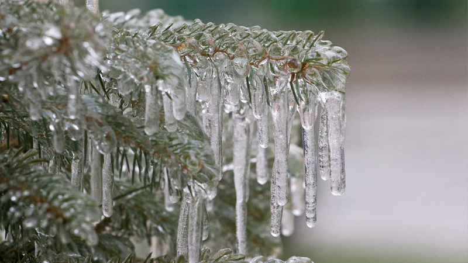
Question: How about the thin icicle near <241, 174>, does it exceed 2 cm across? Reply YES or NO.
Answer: NO

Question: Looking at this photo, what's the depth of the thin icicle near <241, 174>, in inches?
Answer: 18.6

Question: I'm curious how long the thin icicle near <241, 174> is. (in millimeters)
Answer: 95

